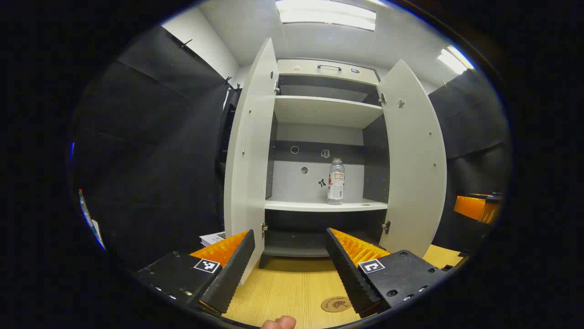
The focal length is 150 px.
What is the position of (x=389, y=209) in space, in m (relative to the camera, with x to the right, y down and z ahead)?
(0.349, 0.175, 0.443)

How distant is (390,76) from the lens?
37.9cm

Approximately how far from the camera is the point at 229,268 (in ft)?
0.230

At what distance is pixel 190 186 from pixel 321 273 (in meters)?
0.835

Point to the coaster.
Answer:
(336, 304)

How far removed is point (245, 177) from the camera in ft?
0.826

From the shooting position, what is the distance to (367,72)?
20.02 inches

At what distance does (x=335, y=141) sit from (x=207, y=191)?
2.806 feet

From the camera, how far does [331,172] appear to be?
537 mm

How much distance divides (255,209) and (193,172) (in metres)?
0.641

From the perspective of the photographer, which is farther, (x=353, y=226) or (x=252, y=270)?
(x=353, y=226)

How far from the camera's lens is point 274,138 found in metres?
0.673

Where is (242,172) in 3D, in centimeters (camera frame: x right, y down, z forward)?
(-8.7, 1.1, 23.6)

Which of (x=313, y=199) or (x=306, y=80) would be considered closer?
(x=306, y=80)

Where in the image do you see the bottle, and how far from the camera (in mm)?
(336, 181), 515 mm

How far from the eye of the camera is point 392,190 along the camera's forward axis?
447mm

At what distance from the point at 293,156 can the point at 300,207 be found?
0.355 m

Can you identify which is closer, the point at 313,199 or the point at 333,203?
the point at 333,203

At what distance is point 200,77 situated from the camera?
2.037 ft
